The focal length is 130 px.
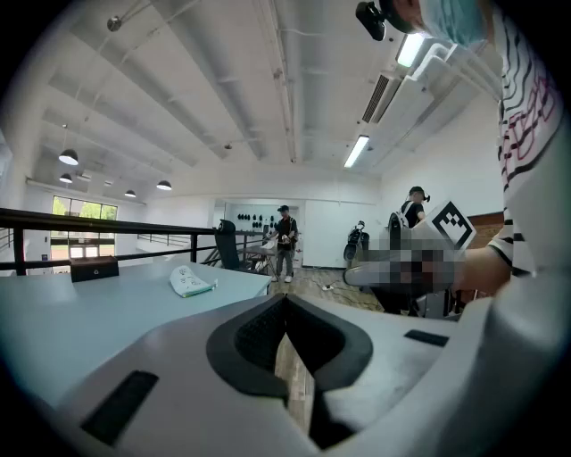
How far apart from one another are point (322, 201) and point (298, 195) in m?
0.808

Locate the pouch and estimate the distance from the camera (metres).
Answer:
(191, 282), 0.484 metres

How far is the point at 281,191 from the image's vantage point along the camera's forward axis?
437.5 cm

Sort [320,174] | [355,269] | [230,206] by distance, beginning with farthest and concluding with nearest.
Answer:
[230,206], [320,174], [355,269]

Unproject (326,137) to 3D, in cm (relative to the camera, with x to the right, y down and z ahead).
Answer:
(109.8, -240.3, 306.2)

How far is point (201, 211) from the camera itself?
4656 millimetres

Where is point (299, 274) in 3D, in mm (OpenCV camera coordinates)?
(388, 1248, 3546)

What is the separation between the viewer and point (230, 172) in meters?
4.579

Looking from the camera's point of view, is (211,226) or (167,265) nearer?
(167,265)

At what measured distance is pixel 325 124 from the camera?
8.685 feet

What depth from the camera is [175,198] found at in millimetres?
4717

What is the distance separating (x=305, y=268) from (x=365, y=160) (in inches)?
154.70

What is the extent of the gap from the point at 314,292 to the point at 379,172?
4448mm

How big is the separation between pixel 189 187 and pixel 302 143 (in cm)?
458.0

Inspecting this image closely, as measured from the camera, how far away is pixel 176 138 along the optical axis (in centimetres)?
303.0

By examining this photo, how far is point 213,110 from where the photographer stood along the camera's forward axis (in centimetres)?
239.4

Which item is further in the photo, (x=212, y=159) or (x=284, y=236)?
(x=212, y=159)

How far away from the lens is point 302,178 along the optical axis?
14.190 ft
